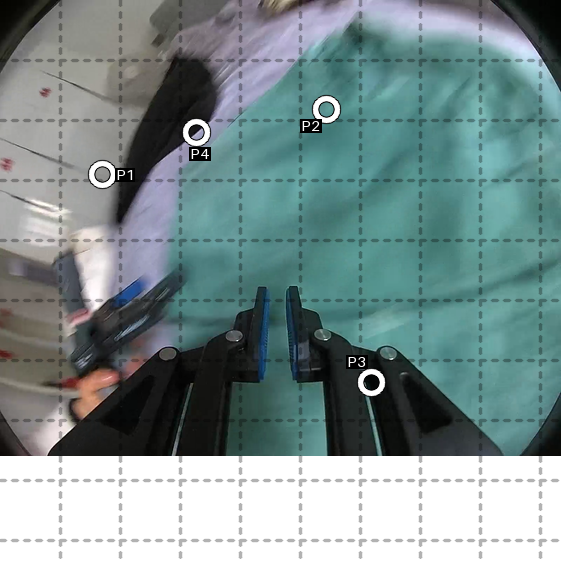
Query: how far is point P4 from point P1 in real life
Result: Around 1.602 meters, point to point.
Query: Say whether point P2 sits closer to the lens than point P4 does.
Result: Yes
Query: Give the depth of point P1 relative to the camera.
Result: It's roughly 1.275 meters from the lens.
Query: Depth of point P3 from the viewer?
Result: That's 0.063 meters.
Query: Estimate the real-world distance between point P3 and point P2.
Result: Straight line: 0.226 meters.
